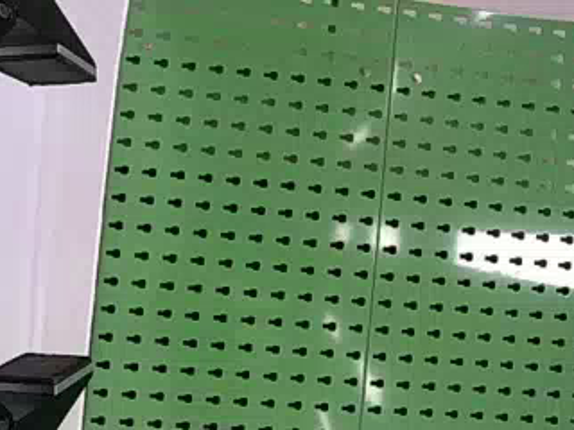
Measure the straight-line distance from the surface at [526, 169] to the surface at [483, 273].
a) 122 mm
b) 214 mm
b)

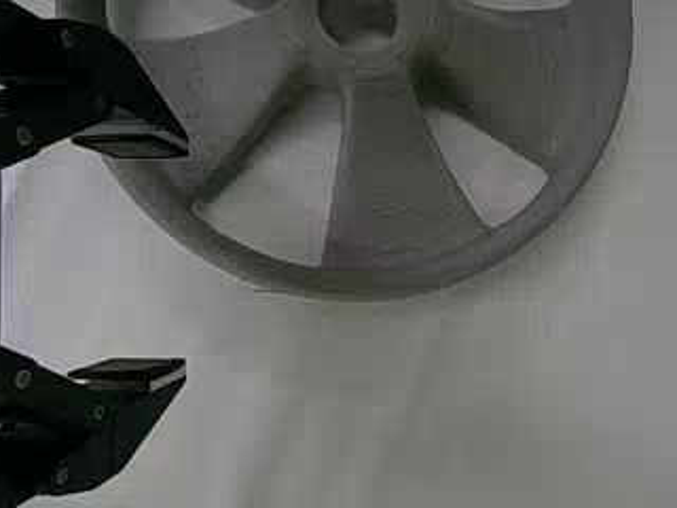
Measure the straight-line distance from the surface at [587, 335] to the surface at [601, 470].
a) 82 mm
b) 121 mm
a)

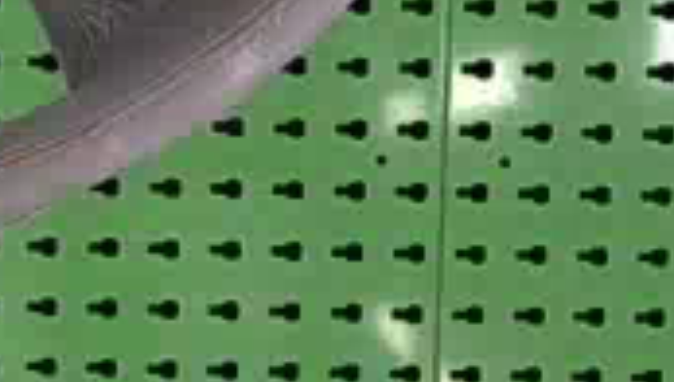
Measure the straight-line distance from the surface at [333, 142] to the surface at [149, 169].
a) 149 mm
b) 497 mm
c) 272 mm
a)

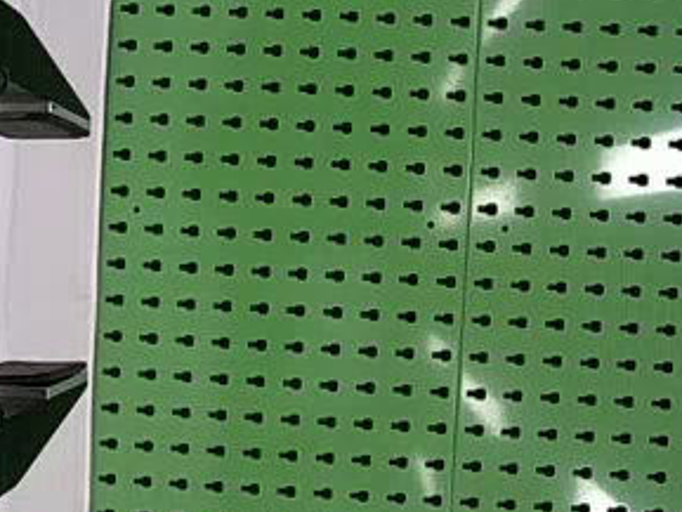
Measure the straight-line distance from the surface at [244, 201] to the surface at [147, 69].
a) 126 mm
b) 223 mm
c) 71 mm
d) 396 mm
b)

